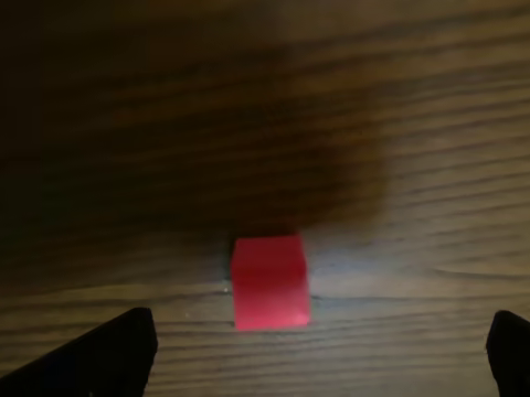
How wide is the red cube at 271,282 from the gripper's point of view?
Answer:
2.6 cm
